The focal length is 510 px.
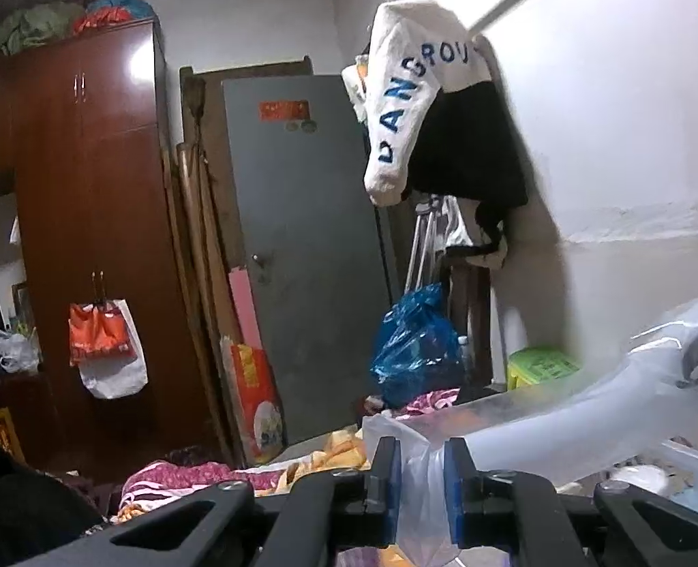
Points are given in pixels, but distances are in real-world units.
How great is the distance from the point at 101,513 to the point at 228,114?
6.718 feet

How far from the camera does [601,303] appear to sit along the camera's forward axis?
3.709ft

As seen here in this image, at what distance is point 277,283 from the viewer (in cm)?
263.6

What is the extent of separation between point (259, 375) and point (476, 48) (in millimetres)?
1813

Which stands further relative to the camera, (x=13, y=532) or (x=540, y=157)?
(x=540, y=157)

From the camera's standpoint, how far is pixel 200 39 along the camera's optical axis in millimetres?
2722

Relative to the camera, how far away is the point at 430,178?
1283 mm

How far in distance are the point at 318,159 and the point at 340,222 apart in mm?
364

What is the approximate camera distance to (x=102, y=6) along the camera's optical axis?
7.195ft

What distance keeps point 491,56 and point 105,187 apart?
1719 millimetres

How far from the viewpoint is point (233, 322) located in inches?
102.53

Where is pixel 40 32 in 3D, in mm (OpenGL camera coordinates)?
(-1586, 1282, -1981)

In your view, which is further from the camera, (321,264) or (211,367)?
(321,264)

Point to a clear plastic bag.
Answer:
(557, 429)

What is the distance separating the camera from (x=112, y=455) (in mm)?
2154

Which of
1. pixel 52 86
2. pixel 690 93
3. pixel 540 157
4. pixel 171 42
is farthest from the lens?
pixel 171 42

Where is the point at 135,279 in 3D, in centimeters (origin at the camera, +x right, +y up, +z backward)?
(-97.6, 3.8, -218.6)

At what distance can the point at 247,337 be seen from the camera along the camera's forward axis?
103.95 inches
